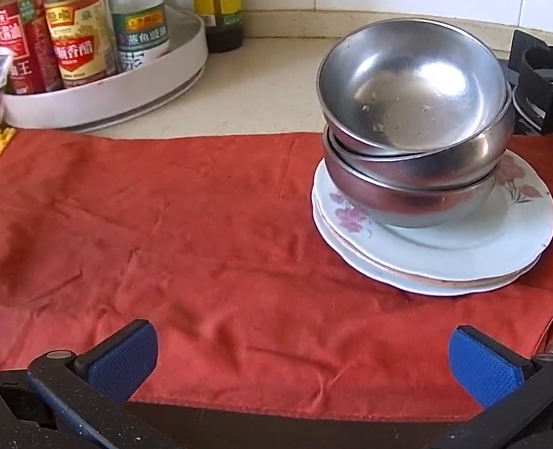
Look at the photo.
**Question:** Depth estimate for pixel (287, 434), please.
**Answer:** 217mm

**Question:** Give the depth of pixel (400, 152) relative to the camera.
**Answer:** 222mm

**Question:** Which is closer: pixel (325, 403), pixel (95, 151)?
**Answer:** pixel (325, 403)

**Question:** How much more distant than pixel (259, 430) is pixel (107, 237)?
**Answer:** 107mm

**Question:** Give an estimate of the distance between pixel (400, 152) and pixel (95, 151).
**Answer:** 308mm

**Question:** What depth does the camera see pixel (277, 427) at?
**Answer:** 221mm

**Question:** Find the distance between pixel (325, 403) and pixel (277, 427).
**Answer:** 29mm

